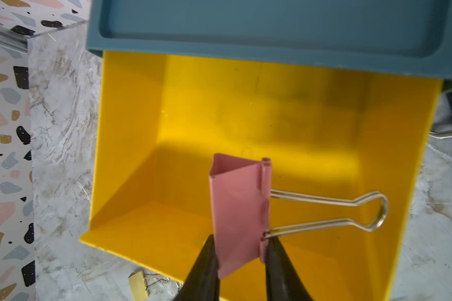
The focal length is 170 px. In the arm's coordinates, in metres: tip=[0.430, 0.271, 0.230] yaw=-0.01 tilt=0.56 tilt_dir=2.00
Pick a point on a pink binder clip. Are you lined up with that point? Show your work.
Pink binder clip: at (238, 205)
Where the gripper would land: (244, 243)
Offset right in the image: about 0.002 m
Offset up in the image: about 0.023 m
Image right, in the arm's axes = (cos(yaw), sin(yaw)) = (cos(-0.01), sin(-0.01)) = (1.000, -0.010)
Image up, in the arm's axes = (-sin(yaw), cos(yaw)) = (0.010, 1.000)
Move = offset right * image right + offset up * image up = 0.002 * (1.000, -0.010) + 0.023 * (0.010, 1.000) = (0.002, 0.023) m
Target = tip + move = (0.430, 0.271) + (0.002, 0.023) = (0.432, 0.294) m
Length of the move = sqrt(0.002^2 + 0.023^2) = 0.023 m
Lined up (within 0.02 m)? 0.023 >= 0.02, so no
